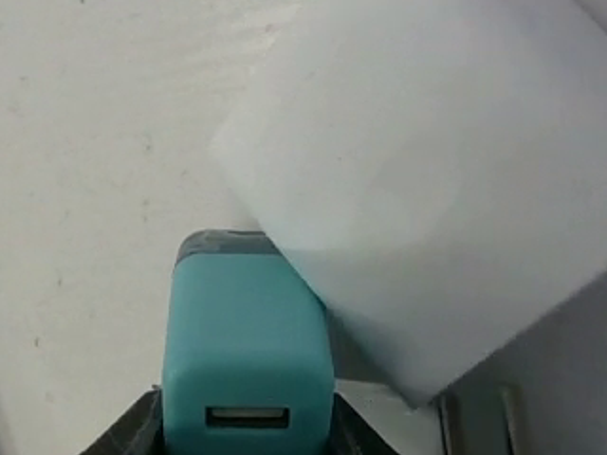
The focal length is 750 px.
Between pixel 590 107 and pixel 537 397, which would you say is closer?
pixel 590 107

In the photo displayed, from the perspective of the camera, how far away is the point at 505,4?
3.80 inches

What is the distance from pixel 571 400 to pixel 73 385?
14.5 cm

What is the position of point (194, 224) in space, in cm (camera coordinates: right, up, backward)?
(-2.6, 0.0, -17.4)

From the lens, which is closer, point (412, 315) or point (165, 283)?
point (412, 315)

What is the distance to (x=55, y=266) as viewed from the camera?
208 mm

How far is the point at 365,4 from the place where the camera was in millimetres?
106

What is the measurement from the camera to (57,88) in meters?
0.19

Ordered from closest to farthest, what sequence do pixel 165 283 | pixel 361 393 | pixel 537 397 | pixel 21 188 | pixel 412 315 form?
pixel 412 315 < pixel 537 397 < pixel 361 393 < pixel 165 283 < pixel 21 188

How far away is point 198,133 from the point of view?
0.17 m

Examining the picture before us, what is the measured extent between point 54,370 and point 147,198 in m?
0.08

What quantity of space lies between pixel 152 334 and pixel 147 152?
0.05 metres

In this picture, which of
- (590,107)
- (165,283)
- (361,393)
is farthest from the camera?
(165,283)

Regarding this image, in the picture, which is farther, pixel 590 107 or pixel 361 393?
pixel 361 393

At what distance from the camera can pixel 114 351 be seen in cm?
20.3

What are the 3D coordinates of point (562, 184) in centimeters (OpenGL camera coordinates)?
(3.2, 0.5, -9.6)

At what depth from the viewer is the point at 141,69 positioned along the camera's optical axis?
173 mm

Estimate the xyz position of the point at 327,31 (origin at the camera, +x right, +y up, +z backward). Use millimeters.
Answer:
(3, 27, -110)

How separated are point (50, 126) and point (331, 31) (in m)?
0.11

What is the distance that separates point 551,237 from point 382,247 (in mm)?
25

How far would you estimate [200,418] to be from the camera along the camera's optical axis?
11.3cm

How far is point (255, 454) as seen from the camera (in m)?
0.12

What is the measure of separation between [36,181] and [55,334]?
0.152 feet
